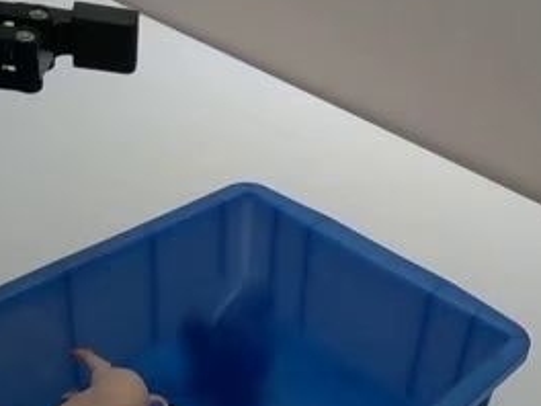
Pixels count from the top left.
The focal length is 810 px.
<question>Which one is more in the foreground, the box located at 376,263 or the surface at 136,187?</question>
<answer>The box located at 376,263</answer>
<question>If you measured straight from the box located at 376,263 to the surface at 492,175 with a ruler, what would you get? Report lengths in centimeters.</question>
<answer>27.3 centimeters</answer>
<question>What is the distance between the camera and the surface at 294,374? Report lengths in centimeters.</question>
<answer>41.2 centimeters</answer>
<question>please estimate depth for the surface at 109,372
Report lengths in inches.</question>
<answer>14.3 inches</answer>
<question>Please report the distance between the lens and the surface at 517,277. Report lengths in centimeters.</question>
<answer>50.6 centimeters</answer>
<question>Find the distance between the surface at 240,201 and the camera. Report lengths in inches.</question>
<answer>17.0 inches</answer>
